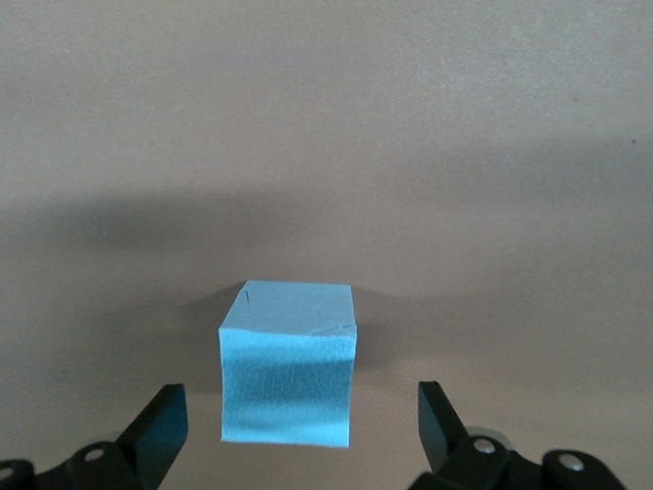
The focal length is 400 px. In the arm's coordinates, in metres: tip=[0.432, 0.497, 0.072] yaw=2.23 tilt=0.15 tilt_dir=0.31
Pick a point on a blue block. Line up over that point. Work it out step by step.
Blue block: pixel (289, 369)
Going straight down, the gripper lands at: (303, 386)
Offset right in the image ≈ -0.006 m
Offset up in the image ≈ 0.008 m
Image right, in the arm's axes = (cos(yaw), sin(yaw)) = (cos(2.23), sin(2.23)) = (-0.612, 0.790)
Image up, in the arm's axes = (-sin(yaw), cos(yaw)) = (-0.790, -0.612)
Move = offset right · image right + offset up · image up = -0.006 · (-0.612, 0.790) + 0.008 · (-0.790, -0.612) = (-0.003, -0.010) m
New position = tip + move = (0.432, 0.497) + (-0.003, -0.010) = (0.429, 0.487) m
Length of the move = √((-0.003)² + (-0.010)²) = 0.010 m
Lined up to begin with (within 0.02 m)? 0.010 < 0.02, so yes
